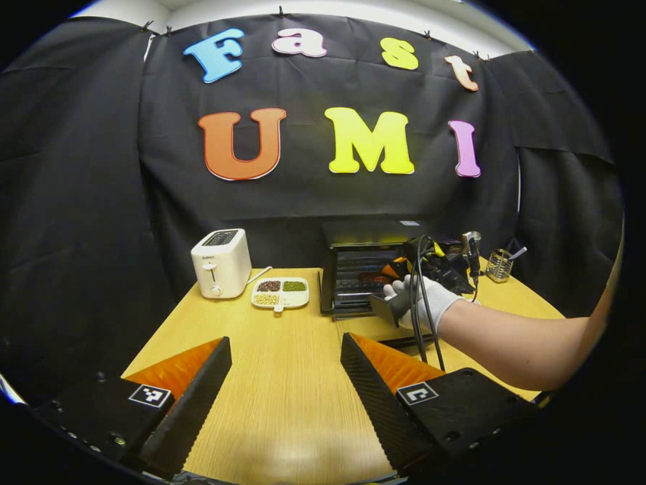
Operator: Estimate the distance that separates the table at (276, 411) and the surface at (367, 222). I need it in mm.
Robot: ~546 mm
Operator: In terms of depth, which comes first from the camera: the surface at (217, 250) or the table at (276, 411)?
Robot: The table at (276, 411)
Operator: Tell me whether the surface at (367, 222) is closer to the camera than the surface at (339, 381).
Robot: No
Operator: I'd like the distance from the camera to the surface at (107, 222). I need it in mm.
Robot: ~471 mm
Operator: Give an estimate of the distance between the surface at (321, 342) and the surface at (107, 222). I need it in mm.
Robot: ~709 mm
